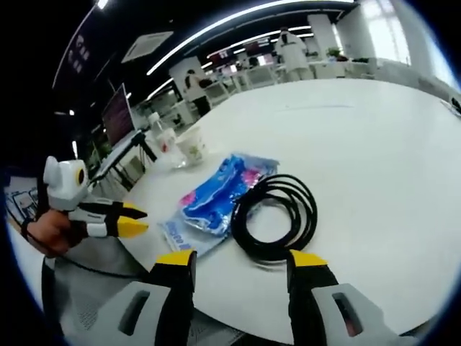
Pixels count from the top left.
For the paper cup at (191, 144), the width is 2.4 in.
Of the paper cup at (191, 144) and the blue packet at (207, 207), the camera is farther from the paper cup.
